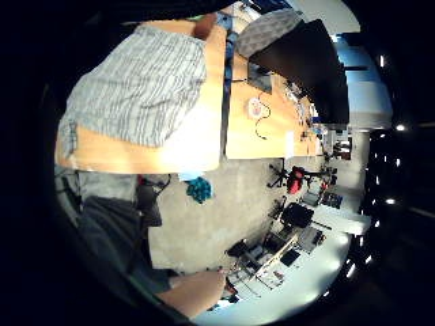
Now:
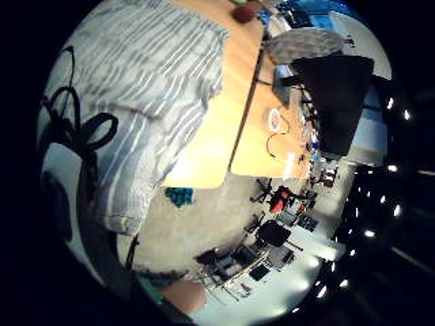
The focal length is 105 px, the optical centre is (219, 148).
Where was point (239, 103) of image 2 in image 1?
[216, 106]
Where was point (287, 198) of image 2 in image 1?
[302, 177]
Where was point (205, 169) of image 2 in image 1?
[202, 155]
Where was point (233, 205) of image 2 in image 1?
[252, 194]
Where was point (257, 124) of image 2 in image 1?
[240, 115]
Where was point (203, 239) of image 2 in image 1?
[230, 232]
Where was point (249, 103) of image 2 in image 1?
[228, 102]
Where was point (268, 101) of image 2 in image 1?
[245, 93]
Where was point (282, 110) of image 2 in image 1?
[264, 96]
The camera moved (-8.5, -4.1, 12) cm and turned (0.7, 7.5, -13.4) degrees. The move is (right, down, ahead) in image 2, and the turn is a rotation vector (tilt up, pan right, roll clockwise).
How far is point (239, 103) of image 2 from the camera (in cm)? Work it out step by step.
In image 1: (216, 106)
Lens distortion: small
Without the rotation = (216, 106) rotated by (-0.7, -7.5, 13.4) degrees = (212, 106)
Shift in x = 212 - 239 = -27 px
Pixels from centre = 212 - 219 = -7 px
Depth = (focal length * move right - pixels from centre * move ahead) / shift = (105 * (-8.5) - (-7) * 12) / (-27) = (-892.5 - (-84)) / (-27) = -808.5 / (-27) = 29.9 cm
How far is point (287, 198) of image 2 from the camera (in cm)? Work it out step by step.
In image 1: (302, 177)
Lens distortion: too large to triangulate
Depth ≈ 125.0 cm
